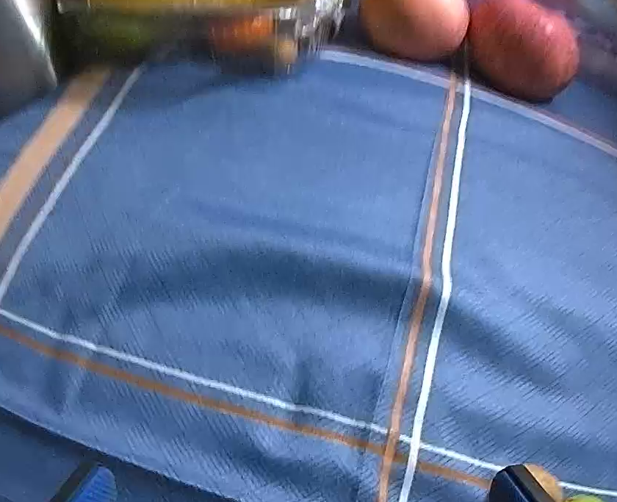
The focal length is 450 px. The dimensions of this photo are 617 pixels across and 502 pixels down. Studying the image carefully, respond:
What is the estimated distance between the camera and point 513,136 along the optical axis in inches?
9.65

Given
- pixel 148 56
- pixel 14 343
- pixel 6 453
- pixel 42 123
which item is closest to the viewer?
pixel 6 453

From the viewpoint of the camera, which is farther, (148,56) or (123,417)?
(148,56)

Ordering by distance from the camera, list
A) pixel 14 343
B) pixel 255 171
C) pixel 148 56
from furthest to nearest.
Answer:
pixel 148 56, pixel 255 171, pixel 14 343

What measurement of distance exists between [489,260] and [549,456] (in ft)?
0.304

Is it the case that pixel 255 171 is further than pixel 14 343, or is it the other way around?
pixel 255 171

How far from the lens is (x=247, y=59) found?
0.256 meters

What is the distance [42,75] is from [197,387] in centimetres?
23.5

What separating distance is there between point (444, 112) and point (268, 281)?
15.0cm

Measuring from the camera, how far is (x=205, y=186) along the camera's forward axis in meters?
0.212

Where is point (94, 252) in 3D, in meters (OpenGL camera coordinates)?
(-0.098, 0.002, -0.191)

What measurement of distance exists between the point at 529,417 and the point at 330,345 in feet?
0.295

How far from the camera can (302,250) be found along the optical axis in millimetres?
191

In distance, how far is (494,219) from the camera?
0.213m

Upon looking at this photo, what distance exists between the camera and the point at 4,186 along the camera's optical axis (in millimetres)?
213

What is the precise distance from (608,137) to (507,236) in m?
0.147

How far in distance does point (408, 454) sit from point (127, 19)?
0.279 metres

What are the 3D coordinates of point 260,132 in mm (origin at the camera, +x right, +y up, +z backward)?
(-25, 63, -232)

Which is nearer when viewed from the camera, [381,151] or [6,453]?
[6,453]

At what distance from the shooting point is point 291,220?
0.663ft

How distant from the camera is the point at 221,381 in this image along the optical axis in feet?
0.540

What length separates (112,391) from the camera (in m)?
0.159

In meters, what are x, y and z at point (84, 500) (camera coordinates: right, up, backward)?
(-0.051, -0.055, -0.081)
